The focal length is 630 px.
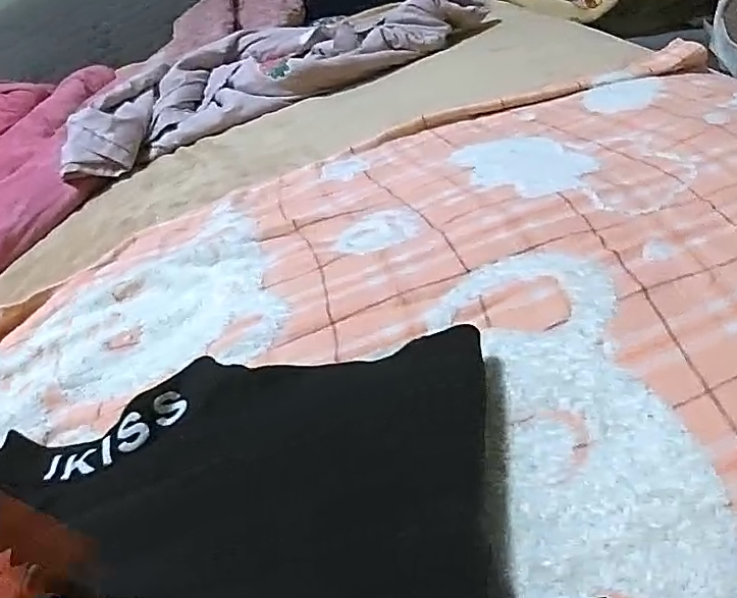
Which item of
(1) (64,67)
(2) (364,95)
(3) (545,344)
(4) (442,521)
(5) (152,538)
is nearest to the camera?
(4) (442,521)

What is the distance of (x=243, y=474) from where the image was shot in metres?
0.254

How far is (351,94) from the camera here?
0.836 m

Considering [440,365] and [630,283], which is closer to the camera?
[440,365]

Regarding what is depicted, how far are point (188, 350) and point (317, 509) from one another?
0.194 m

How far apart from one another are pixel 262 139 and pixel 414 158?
312mm

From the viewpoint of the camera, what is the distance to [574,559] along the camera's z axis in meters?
0.182

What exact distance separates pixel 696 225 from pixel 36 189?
0.921 metres

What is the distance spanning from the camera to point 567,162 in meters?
0.440

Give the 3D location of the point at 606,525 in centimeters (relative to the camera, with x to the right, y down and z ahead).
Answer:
(8.1, 7.2, 18.8)

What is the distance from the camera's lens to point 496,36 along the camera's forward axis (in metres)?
0.865

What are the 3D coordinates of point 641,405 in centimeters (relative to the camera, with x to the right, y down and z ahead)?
(10.8, 3.8, 22.7)

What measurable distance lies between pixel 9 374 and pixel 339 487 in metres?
0.373

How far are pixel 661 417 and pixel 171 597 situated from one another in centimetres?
20.2

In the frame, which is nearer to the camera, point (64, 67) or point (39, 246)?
point (39, 246)

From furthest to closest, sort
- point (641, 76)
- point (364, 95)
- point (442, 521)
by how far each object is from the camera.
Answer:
point (364, 95) > point (641, 76) > point (442, 521)

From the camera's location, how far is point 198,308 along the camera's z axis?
43.0 cm

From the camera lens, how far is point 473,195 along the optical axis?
0.438 meters

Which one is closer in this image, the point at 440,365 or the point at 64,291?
the point at 440,365

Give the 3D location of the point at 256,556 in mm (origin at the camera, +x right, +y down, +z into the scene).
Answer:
(-42, 95, 216)

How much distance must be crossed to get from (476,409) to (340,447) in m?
0.057

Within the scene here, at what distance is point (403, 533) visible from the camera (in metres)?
0.203

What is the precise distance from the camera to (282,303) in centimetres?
39.1
